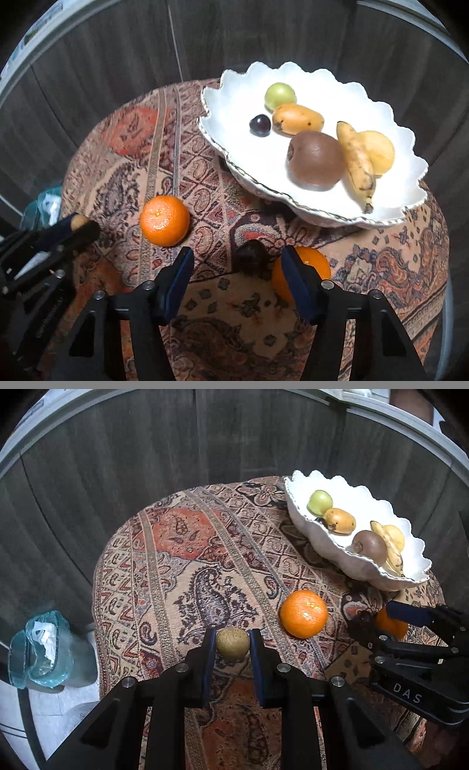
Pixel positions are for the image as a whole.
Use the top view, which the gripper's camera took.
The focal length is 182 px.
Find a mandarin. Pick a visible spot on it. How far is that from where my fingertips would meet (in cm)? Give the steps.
Where the fingertips would meet: pixel (238, 251), depth ≈ 12.9 cm
Mandarin: pixel (164, 221), depth ≈ 13.7 cm
Ahead = object depth − fingertip depth = 13.7 − 12.9 = 0.8 cm
Right of the fingertips ≈ -5.9 cm
Down from the fingertips ≈ -2.1 cm
Distance = √(ahead² + right² + down²) = √(0.8² + (-5.9)² + (-2.1)²) = 6.3 cm
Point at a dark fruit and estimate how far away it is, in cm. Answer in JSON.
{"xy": [250, 259], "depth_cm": 13.6}
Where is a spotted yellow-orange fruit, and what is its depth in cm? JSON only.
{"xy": [298, 118], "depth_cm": 19.2}
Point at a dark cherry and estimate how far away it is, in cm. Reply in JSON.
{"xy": [259, 125], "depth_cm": 20.4}
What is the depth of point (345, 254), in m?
0.149
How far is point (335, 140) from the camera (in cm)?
15.2
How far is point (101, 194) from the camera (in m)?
0.185
